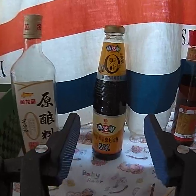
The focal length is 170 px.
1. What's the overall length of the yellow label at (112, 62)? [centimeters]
About 6.0 centimeters.
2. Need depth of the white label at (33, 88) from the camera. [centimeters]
About 21.7 centimeters.
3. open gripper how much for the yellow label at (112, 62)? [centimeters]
About 4.1 centimeters.
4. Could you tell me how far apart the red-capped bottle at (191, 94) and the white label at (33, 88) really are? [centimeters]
About 29.6 centimeters.
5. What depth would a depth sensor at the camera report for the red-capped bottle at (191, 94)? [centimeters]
About 31.9 centimeters.
